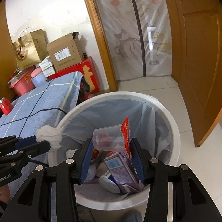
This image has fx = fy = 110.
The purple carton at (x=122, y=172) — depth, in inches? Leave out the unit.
5.2

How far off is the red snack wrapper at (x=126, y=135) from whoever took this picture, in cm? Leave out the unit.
9.8

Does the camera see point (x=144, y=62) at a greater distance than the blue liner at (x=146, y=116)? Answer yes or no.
yes

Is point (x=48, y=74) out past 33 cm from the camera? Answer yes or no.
yes

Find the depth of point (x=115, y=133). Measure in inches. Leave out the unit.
4.5

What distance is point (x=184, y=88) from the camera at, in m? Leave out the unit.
0.826

